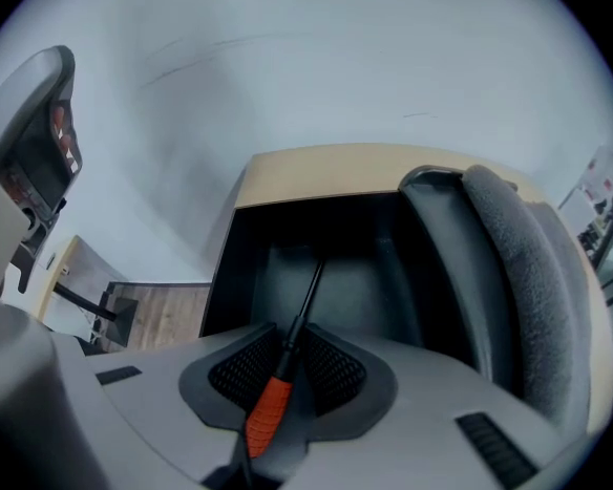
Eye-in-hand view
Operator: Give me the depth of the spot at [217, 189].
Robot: 40.4 centimeters or so.
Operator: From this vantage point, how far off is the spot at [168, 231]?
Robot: Close to 52.8 centimeters.
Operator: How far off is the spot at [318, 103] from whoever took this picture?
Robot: Estimated at 25.1 centimeters.
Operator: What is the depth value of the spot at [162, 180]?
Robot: 35.0 centimeters or so.
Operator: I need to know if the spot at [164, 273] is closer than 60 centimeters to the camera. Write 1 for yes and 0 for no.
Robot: 0
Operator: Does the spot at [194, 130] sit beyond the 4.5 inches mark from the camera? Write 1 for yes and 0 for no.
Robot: 1
